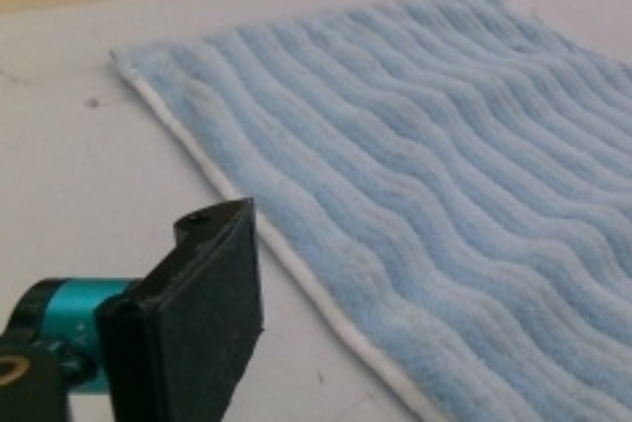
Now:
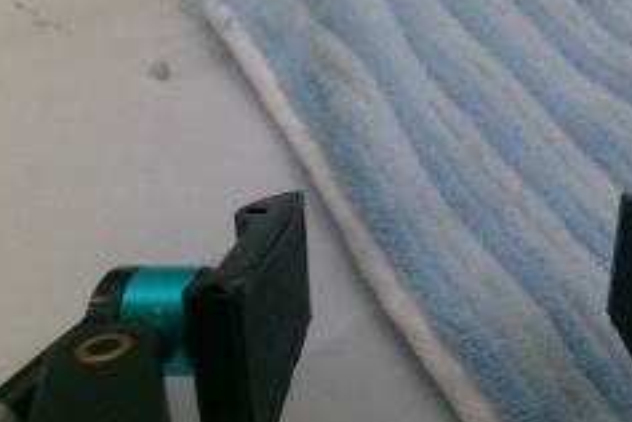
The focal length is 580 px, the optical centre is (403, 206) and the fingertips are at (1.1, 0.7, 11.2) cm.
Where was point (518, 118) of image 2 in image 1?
[306, 119]
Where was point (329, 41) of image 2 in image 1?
[197, 84]
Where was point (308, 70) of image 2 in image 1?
[184, 98]
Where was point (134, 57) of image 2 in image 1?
[74, 96]
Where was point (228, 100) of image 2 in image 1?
[135, 116]
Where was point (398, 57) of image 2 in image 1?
[239, 93]
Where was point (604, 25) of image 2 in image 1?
[364, 81]
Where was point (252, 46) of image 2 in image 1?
[150, 88]
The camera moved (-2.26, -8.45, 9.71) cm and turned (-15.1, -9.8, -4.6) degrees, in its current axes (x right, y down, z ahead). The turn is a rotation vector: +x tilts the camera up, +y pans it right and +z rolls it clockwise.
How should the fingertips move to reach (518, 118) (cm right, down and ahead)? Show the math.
Match in image 1: (306, 119)
Lens distortion: small
With the camera's turn undone = (306, 119) rotated by (15.1, 9.8, 4.6) degrees = (417, -50)
Disparity in y = -50 - 118 = -168 px
Pixels from centre = -50 - 206 = -256 px
Depth = (focal length × move down - pixels from centre × move ahead) / disparity = (580 × (-8.45) - (-256) × 9.71) / (-168) = (-4901 - (-2485.76)) / (-168) = -2415.24 / (-168) = 14.4 cm
Right of the camera = (x - centre x) × depth / focal length = (518 - 403) × 14.4 / 580 = 2.9 cm
Down from the camera = (y - centre y) × depth / focal length = (118 - 206) × 14.4 / 580 = -2.2 cm
From the fingertips = (right, down, depth) - fingertips = (2.9, -2.2, 14.4) - (1.1, 0.7, 11.2) = (1.8, -2.9, 3.2) cm
Between the fingers? no
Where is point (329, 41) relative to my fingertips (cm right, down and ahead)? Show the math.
Match in image 1: (197, 84)
Lens distortion: small
With the camera's turn undone = (197, 84) rotated by (15.1, 9.8, 4.6) degrees = (306, -93)
Disparity in y = -93 - 41 = -134 px
Pixels from centre = -93 - 206 = -299 px
Depth = (focal length × move down - pixels from centre × move ahead) / disparity = (580 × (-8.45) - (-299) × 9.71) / (-134) = (-4901 - (-2903.29)) / (-134) = -1997.71 / (-134) = 14.9 cm
Right of the camera = (x - centre x) × depth / focal length = (329 - 403) × 14.9 / 580 = -1.9 cm
Down from the camera = (y - centre y) × depth / focal length = (41 - 206) × 14.9 / 580 = -4.2 cm
From the fingertips = (right, down, depth) - fingertips = (-1.9, -4.2, 14.9) - (1.1, 0.7, 11.2) = (-3.0, -4.9, 3.7) cm
Between the fingers? no
